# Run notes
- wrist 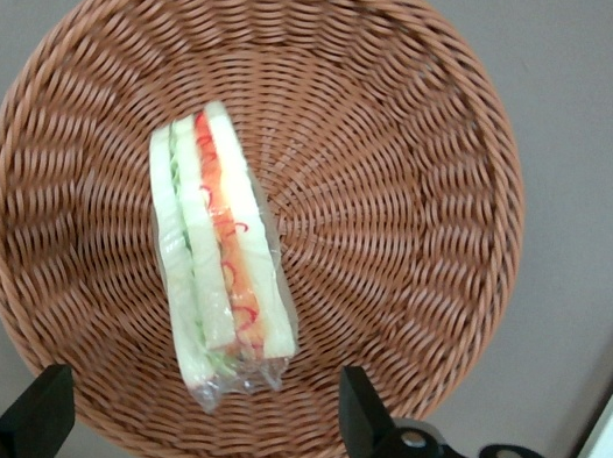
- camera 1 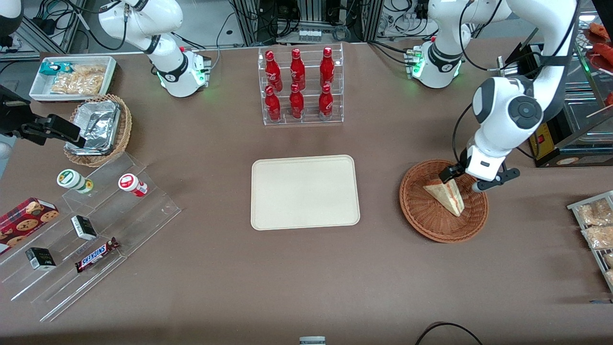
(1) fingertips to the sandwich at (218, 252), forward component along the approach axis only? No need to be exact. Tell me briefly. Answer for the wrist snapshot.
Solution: Estimated 4 cm.
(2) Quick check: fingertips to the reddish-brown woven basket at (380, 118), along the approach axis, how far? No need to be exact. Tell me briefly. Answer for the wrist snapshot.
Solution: 13 cm.
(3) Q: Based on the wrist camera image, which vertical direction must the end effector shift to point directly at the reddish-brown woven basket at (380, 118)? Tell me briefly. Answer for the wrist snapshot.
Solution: Up.
